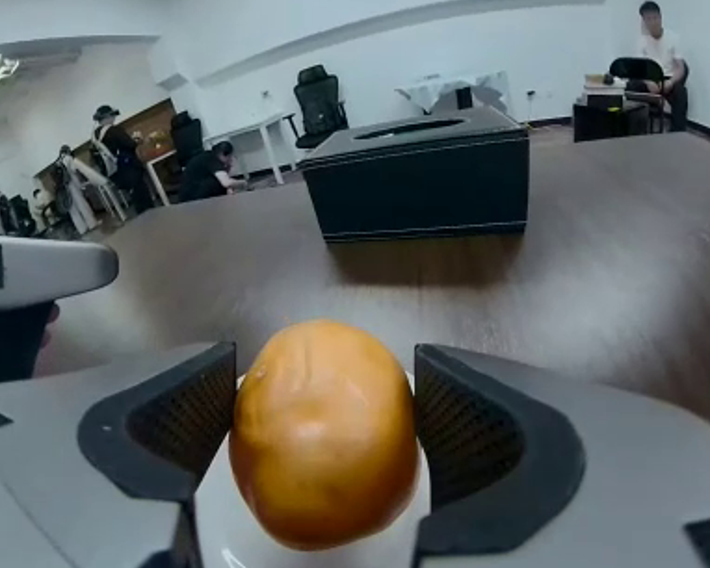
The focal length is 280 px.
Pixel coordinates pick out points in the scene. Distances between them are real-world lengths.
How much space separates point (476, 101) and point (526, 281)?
2886 millimetres

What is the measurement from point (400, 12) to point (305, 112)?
152.4 cm

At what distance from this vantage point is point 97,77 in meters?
2.565

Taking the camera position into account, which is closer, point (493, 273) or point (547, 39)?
point (493, 273)

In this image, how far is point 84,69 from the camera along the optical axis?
246.6cm

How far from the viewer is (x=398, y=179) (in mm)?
239

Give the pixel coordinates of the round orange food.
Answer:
(326, 435)

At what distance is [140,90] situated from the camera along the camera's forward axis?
2737mm

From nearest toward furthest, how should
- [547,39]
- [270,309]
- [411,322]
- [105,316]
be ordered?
[411,322] → [270,309] → [105,316] → [547,39]

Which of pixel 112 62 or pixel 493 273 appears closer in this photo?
pixel 493 273

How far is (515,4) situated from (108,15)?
4.323m

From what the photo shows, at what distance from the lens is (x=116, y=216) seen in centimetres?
383.1

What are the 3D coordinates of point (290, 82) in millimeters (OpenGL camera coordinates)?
(-718, 2309, -2653)

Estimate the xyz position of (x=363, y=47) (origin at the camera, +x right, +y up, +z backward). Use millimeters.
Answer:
(156, 2484, -2329)

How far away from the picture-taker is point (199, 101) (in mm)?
2796

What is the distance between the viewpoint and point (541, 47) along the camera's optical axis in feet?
6.825

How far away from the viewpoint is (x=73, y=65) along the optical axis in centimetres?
239.6

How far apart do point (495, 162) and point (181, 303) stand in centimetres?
33.5
